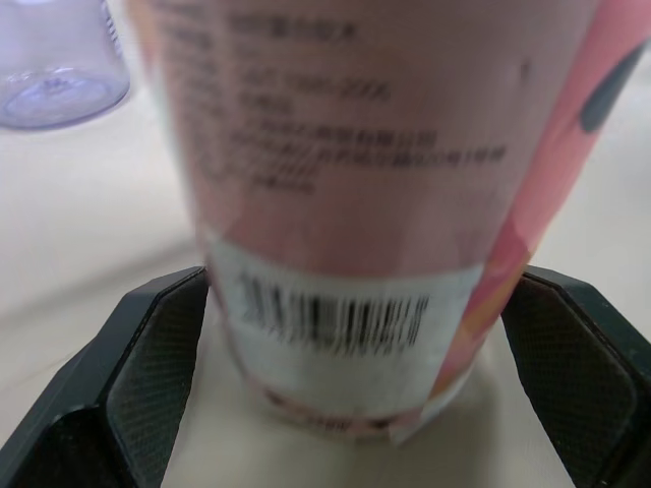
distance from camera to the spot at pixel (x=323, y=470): 8cm
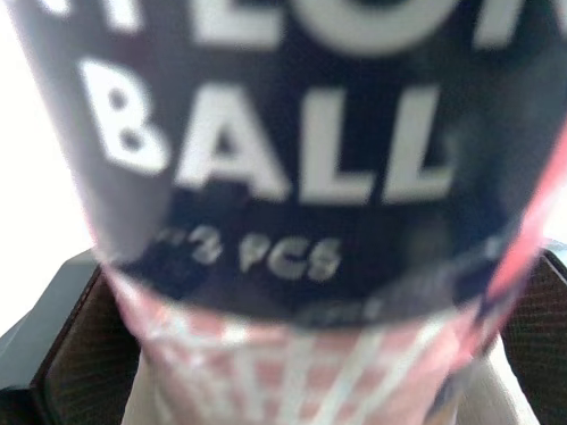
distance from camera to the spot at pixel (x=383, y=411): 6cm
